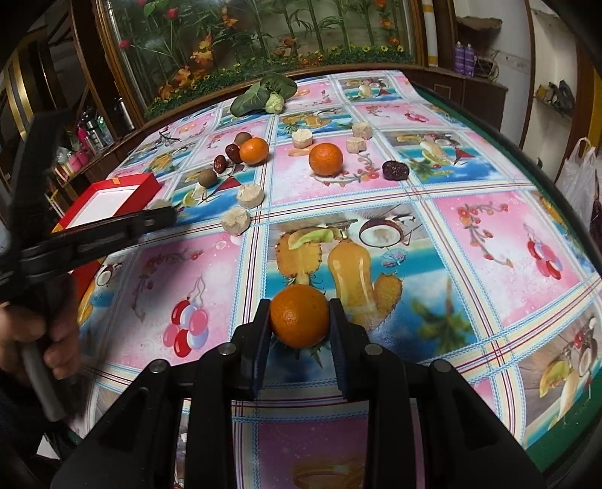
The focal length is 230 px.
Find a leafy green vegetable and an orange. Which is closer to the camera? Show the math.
Leafy green vegetable: pixel (263, 94), depth ~ 36.2 cm
Orange: pixel (300, 317), depth ~ 9.5 cm
Depths: 9.5 < 36.2
Closer to the camera: orange
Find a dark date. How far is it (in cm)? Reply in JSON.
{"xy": [395, 169], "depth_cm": 18.5}
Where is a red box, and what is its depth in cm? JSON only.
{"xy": [144, 188], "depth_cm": 25.5}
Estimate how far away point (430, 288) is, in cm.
12.1
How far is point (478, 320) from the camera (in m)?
0.097
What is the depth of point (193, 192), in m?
0.247
